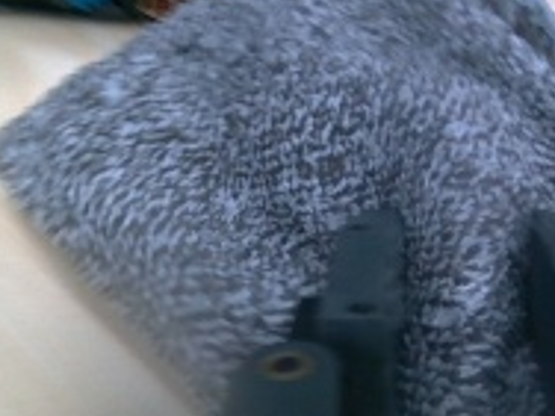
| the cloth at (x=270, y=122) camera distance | 112 millimetres. |
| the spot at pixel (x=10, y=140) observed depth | 115 millimetres. |
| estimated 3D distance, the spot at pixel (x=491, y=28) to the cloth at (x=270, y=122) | 47 millimetres. |
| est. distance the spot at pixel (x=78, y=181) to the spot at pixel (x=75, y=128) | 10 millimetres. |
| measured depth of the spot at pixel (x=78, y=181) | 108 millimetres. |
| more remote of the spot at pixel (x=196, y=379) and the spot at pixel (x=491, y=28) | The spot at pixel (x=491, y=28). |
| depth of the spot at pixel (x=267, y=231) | 101 millimetres. |
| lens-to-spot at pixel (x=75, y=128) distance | 113 millimetres. |
